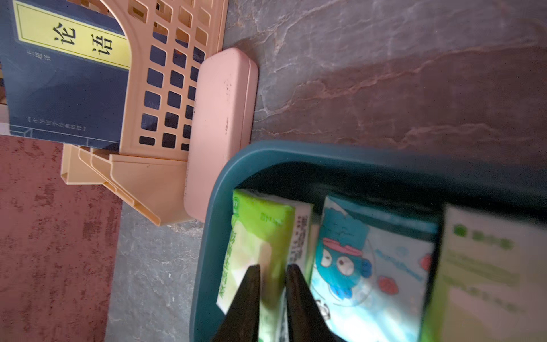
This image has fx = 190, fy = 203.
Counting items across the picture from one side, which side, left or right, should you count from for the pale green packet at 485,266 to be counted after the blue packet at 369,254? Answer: Left
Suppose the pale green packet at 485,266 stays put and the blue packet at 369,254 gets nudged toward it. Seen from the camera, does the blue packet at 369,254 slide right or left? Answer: Right
